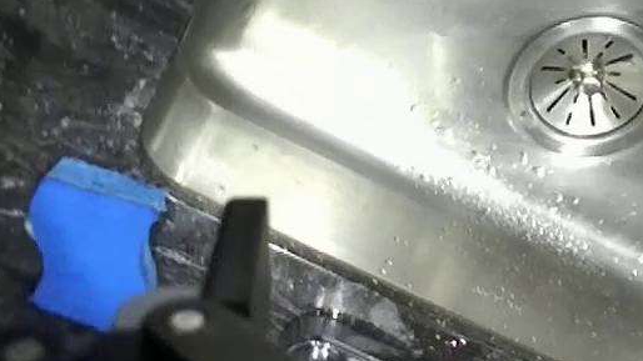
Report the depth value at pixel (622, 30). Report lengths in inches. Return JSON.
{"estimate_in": 24.0}

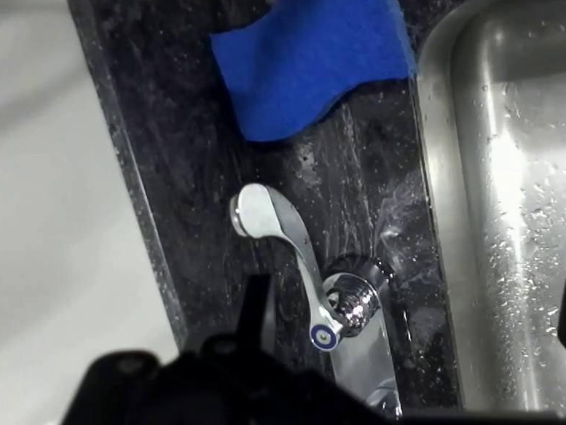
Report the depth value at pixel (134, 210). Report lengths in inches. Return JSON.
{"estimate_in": 11.7}

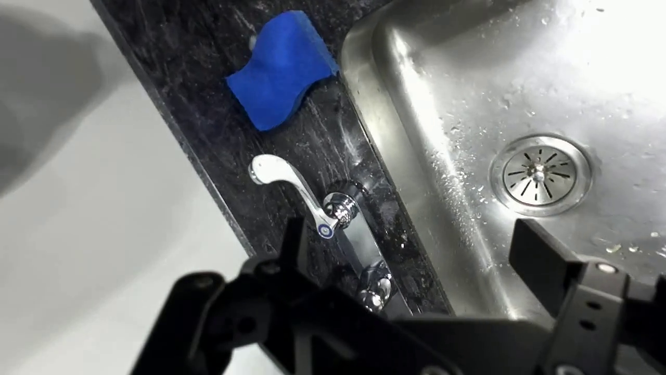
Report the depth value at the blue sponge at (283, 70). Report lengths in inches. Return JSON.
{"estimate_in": 14.6}

